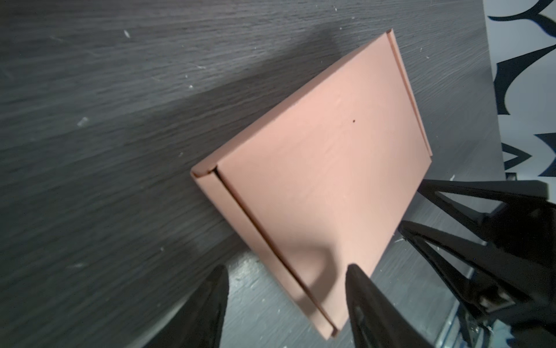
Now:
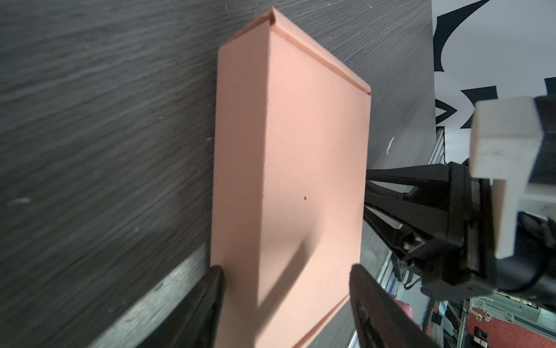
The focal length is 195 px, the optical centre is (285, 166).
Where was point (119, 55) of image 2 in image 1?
[260, 91]
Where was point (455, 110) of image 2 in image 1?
[529, 156]
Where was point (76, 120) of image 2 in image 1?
[235, 128]
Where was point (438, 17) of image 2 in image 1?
[498, 64]
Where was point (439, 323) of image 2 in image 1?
out of view
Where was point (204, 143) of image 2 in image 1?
hidden
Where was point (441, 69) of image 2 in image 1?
[506, 112]
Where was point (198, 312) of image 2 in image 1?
on the gripper
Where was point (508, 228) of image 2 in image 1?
out of view
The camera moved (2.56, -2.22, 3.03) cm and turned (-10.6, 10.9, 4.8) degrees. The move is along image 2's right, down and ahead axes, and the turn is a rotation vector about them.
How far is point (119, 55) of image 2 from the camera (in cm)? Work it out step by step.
In image 1: (260, 91)
Lens distortion: small, but non-square pixels can throw off triangulation
Depth ~ 8.1 cm
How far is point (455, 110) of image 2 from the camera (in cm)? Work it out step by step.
In image 1: (529, 156)
Lens distortion: small
Without the rotation = (529, 156) rotated by (10.6, -10.9, -4.8) degrees = (454, 108)
Shift in y = 108 - 110 = -2 px, too small to triangulate
Depth ~ 50.0 cm
